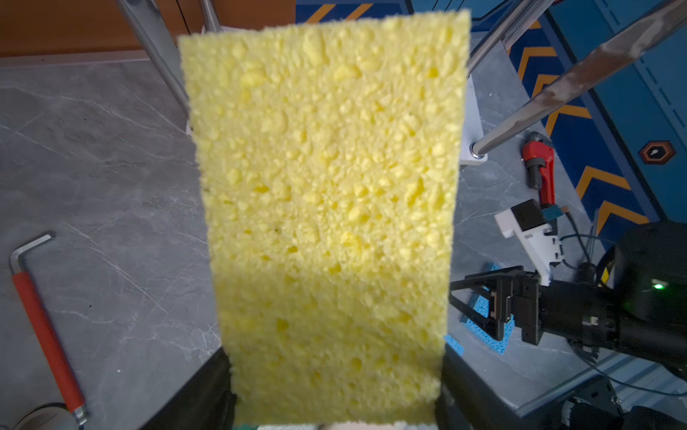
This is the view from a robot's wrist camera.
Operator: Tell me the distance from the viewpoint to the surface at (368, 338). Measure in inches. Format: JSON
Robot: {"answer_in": 3.1}
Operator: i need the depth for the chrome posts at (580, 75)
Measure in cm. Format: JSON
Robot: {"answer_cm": 28.0}
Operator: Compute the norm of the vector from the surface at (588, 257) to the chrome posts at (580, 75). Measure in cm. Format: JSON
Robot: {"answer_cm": 38.4}
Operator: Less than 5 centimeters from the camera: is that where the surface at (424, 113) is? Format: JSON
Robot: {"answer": false}
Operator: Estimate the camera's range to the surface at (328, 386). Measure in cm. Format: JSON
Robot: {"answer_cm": 8.2}
